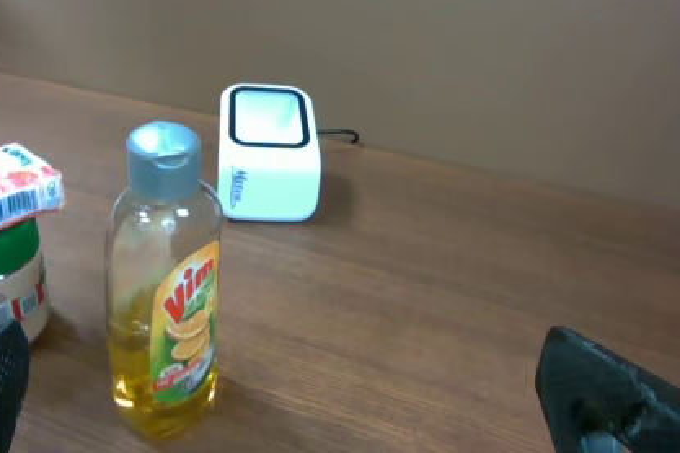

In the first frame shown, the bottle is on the left.
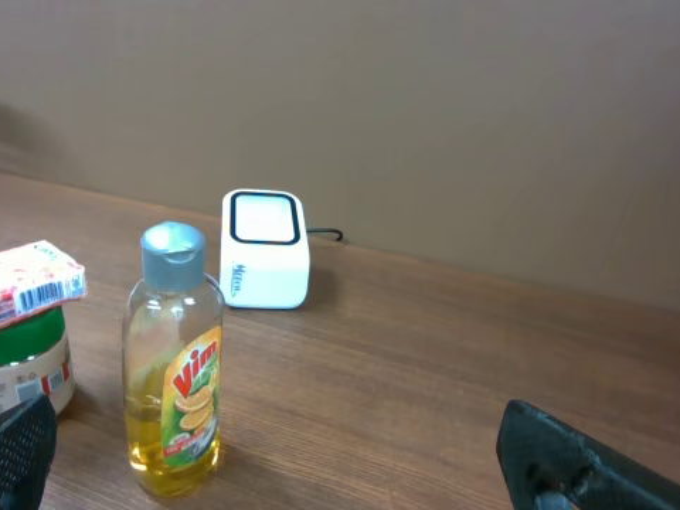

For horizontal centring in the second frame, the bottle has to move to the right.
